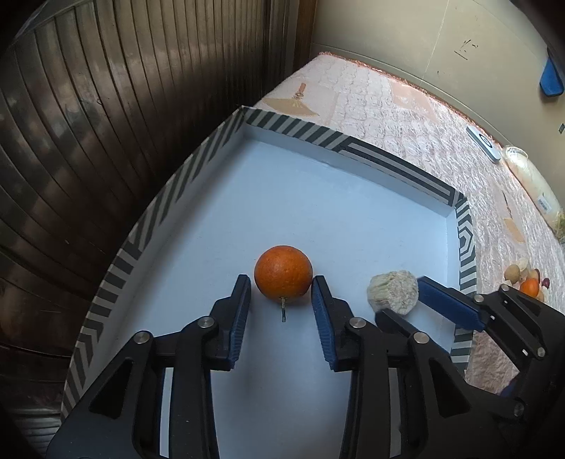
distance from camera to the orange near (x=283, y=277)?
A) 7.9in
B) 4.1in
B
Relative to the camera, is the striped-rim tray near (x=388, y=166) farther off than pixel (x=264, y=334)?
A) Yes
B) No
A
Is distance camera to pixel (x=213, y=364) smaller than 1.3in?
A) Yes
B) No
B
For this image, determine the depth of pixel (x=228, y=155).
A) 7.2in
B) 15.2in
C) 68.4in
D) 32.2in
A
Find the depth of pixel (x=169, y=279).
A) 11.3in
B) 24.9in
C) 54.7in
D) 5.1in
D
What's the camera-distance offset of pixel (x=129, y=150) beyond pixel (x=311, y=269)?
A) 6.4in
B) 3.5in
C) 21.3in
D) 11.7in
B
